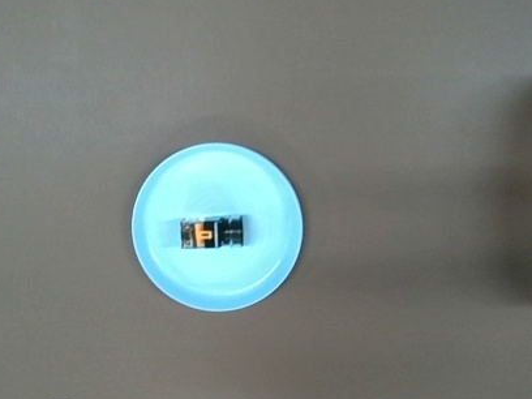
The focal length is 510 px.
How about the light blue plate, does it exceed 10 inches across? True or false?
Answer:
False
